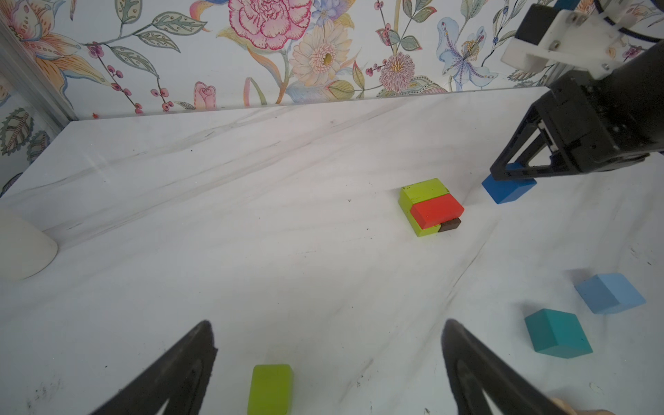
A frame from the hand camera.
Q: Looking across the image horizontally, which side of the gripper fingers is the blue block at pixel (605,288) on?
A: right
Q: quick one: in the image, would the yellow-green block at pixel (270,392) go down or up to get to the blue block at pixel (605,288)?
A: up
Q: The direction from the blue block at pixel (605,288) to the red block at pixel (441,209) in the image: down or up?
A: up
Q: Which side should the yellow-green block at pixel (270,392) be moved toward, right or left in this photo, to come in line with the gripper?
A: right
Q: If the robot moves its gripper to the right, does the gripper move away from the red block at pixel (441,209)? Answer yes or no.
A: no
